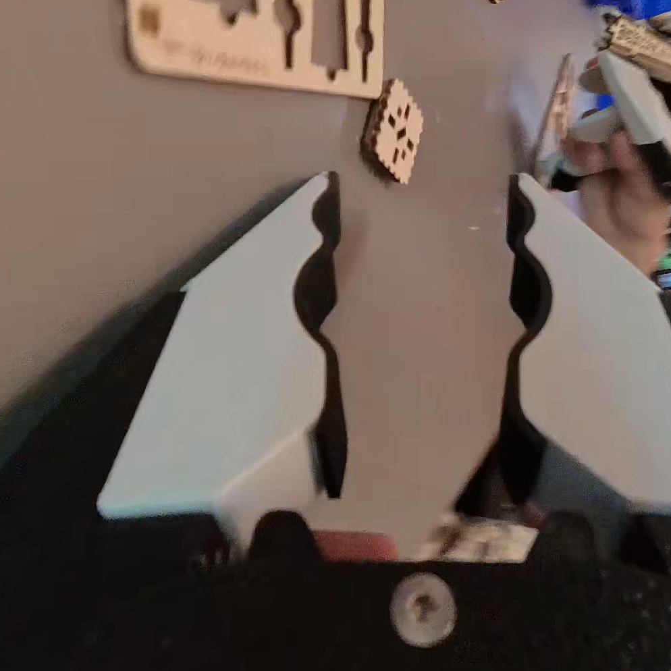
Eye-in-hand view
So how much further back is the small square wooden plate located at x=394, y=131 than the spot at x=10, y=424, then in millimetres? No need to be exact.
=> 73mm
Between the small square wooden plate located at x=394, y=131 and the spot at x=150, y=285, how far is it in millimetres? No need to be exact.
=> 96mm
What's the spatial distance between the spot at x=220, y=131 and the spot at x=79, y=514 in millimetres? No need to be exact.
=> 75mm
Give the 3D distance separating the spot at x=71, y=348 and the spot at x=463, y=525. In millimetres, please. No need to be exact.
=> 360mm
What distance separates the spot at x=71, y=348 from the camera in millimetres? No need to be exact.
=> 99mm
